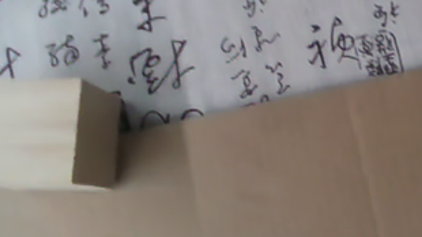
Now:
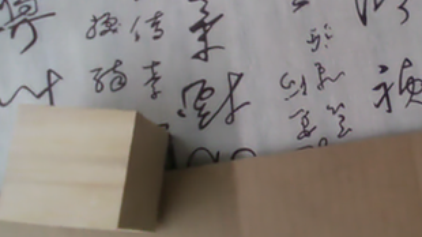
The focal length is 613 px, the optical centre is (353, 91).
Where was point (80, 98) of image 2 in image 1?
[38, 73]
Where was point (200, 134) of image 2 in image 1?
[150, 98]
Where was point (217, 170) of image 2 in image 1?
[168, 131]
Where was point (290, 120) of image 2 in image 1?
[233, 81]
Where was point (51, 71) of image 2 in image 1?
[9, 49]
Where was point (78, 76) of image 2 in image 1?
[34, 53]
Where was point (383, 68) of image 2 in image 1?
[315, 28]
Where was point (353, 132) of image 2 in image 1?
[291, 88]
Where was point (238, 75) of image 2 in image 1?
[182, 42]
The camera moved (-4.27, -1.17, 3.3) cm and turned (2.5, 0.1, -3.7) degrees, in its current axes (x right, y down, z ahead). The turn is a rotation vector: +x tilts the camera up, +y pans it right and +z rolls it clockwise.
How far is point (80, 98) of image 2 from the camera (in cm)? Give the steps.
In image 1: (38, 73)
Lens distortion: small
Without the rotation = (38, 73) rotated by (-2.5, -0.1, 3.7) degrees = (38, 79)
Disparity in x = 38 - 80 = -42 px
Pixels from centre = 38 - 353 = -315 px
Depth = (focal length * move right - pixels from centre * move ahead) / disparity = (613 * (-4.27) - (-315) * 3.3) / (-42) = (-2617.51 - (-1039.5)) / (-42) = -1578.01 / (-42) = 37.6 cm
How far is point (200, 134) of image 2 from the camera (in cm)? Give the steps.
In image 1: (150, 98)
Lens distortion: small
Without the rotation = (150, 98) rotated by (-2.5, -0.1, 3.7) degrees = (148, 112)
Disparity in x = 148 - 200 = -52 px
Pixels from centre = 148 - 353 = -205 px
Depth = (focal length * move right - pixels from centre * move ahead) / disparity = (613 * (-4.27) - (-205) * 3.3) / (-52) = (-2617.51 - (-676.5)) / (-52) = -1941.01 / (-52) = 37.3 cm
